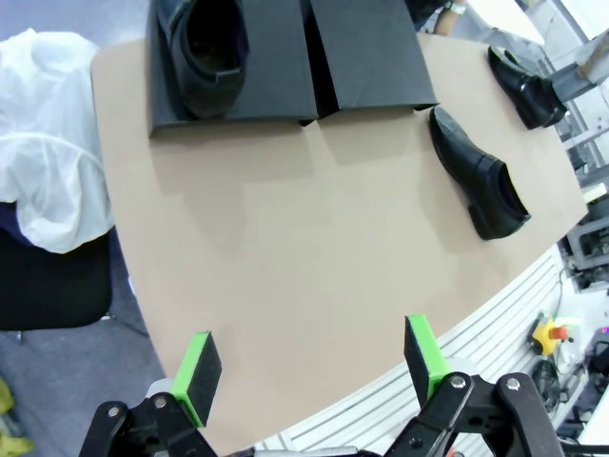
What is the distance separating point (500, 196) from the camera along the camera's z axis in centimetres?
52.3

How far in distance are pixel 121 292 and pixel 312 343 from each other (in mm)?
1033

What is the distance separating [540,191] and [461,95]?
32.1cm

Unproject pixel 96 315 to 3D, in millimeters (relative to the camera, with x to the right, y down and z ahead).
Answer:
(-568, 222, 806)

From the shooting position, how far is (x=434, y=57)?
689 mm

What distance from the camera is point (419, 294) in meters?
0.512

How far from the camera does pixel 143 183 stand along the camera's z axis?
40.1 centimetres

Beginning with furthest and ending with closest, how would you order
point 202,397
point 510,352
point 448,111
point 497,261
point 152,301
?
point 510,352 > point 448,111 > point 497,261 > point 152,301 > point 202,397

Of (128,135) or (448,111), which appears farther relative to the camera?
(448,111)

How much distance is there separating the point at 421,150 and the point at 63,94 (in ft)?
2.359

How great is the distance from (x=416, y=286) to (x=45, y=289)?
875 mm

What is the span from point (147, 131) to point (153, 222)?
12.7 centimetres

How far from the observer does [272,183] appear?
1.530 feet

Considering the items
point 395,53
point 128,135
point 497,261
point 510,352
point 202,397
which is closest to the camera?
point 202,397

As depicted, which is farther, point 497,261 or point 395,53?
point 497,261

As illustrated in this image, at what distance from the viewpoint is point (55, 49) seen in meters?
0.506

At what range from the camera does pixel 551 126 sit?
869 mm

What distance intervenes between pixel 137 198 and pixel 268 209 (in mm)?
172

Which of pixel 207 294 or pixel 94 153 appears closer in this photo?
pixel 207 294

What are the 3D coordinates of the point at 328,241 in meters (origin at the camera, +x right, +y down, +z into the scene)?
(0.033, 0.010, 0.477)

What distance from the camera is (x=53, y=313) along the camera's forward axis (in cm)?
72.8

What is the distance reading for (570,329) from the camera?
2.531 ft

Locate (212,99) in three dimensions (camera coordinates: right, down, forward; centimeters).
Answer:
(-9.5, -13.8, 33.0)
